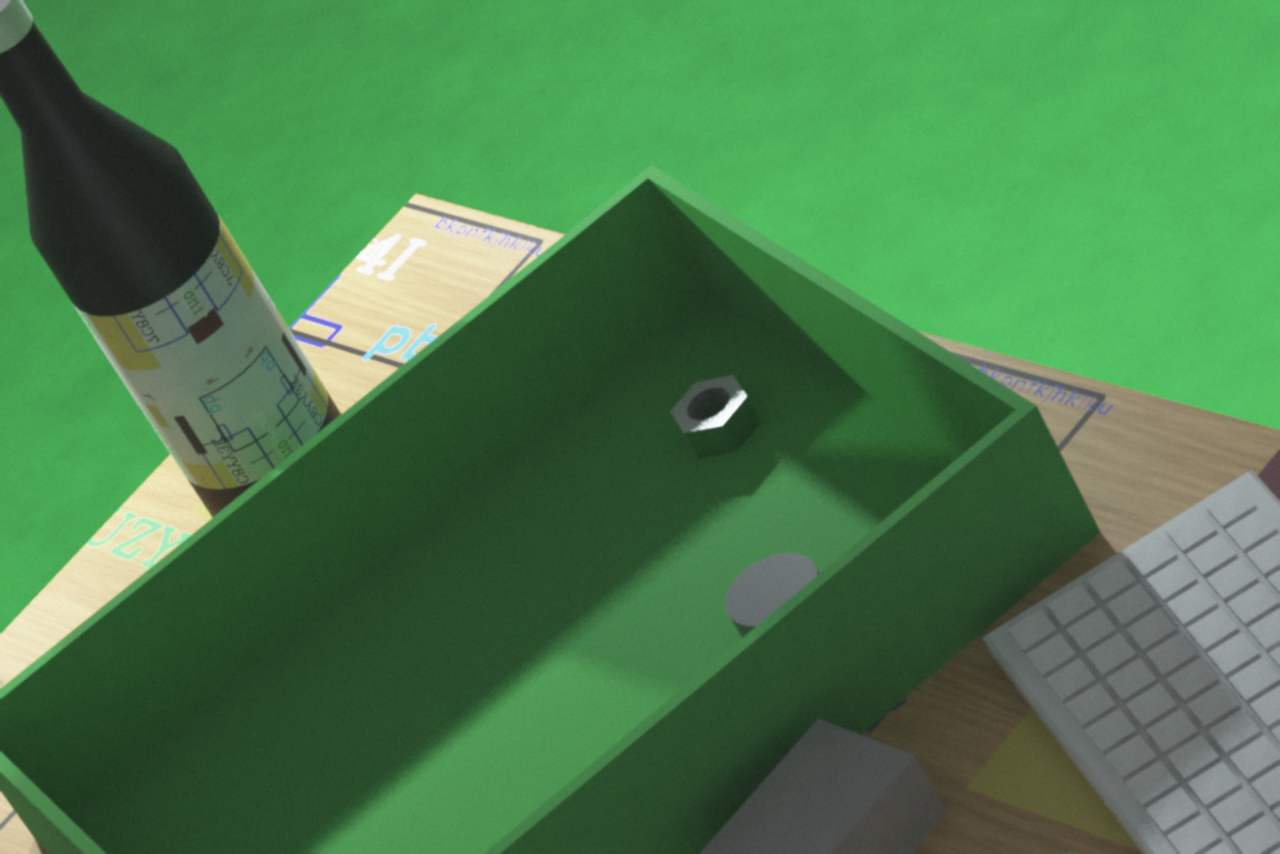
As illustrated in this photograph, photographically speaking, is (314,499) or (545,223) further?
(545,223)

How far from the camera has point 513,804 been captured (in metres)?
2.201

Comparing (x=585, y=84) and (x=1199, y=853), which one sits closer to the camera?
(x=1199, y=853)

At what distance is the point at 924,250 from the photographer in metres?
3.506

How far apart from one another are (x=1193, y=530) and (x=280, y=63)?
6.446 feet

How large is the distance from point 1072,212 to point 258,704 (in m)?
1.263

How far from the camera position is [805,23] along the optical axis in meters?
3.753

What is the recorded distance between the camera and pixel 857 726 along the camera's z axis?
2145 millimetres

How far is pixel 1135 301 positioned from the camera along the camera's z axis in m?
3.376

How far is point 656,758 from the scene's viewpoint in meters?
2.095

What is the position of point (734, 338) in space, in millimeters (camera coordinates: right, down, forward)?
(43, -40, 2369)

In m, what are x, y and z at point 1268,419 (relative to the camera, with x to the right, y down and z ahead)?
(0.387, -0.005, 3.241)

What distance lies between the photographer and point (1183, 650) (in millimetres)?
2080

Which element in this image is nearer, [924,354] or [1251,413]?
[924,354]

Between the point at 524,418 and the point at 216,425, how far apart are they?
0.454 ft

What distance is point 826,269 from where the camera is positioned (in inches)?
139.17

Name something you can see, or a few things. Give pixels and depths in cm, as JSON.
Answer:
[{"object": "nut", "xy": [715, 417], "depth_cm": 230.5}]

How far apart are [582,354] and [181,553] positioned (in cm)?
21.0
